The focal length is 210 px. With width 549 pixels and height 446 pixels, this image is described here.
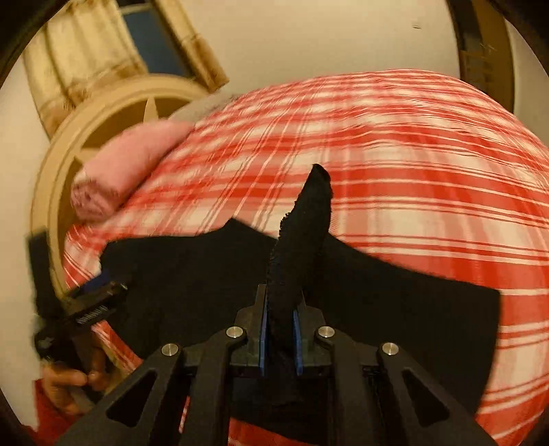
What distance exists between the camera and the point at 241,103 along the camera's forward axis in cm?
104.3

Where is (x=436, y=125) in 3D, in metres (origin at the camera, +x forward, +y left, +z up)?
(0.358, -0.399, 0.277)

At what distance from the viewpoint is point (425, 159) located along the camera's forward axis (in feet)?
0.991

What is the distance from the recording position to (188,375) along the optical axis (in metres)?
0.065

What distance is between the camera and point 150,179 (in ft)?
2.236

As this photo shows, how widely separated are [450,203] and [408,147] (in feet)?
0.556

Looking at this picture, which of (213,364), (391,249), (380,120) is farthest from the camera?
(380,120)

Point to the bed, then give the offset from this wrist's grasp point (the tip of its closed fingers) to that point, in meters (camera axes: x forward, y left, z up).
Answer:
[411,171], offset (0.166, -0.230, 0.148)

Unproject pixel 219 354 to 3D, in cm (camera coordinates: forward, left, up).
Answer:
(6.7, 2.1, -4.4)

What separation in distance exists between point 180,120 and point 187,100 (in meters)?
0.591

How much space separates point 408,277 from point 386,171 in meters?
0.203

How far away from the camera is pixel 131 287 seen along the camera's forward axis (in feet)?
0.975

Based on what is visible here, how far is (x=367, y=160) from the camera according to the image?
1.160 feet

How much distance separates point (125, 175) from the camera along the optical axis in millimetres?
558

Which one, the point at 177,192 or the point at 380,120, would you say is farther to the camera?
the point at 177,192

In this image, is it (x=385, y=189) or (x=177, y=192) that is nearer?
(x=385, y=189)

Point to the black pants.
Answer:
[213, 274]

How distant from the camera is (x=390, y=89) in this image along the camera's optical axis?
0.611m
